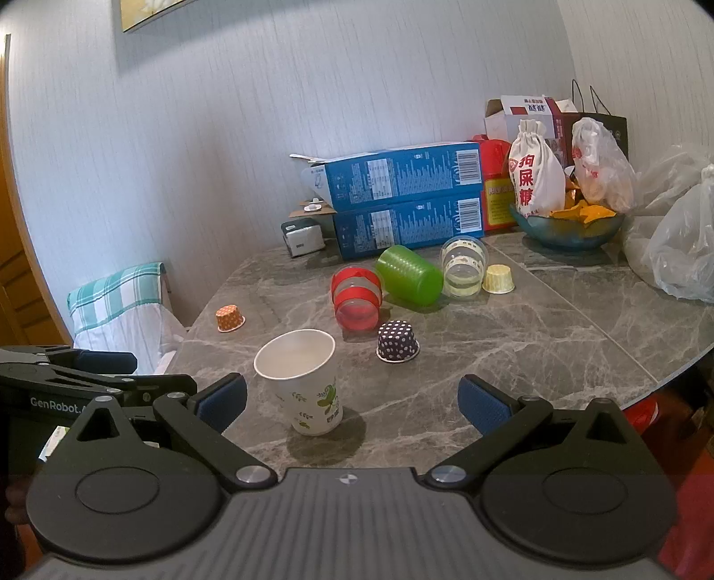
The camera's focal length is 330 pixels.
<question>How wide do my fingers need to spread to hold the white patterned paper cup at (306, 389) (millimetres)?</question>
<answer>The white patterned paper cup at (306, 389): about 55 millimetres.</answer>
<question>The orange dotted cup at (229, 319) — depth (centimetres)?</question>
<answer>The depth is 50.4 centimetres.</answer>
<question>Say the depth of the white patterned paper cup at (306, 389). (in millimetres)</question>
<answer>Its depth is about 252 millimetres.</answer>
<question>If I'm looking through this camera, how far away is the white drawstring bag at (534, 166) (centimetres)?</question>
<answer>Roughly 49.6 centimetres from the viewpoint.</answer>
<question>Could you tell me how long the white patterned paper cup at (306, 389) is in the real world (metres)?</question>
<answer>Somewhere around 0.096 metres.</answer>
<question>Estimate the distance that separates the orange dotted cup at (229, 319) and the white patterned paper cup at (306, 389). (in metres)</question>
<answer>Around 0.303 metres, point to point.</answer>
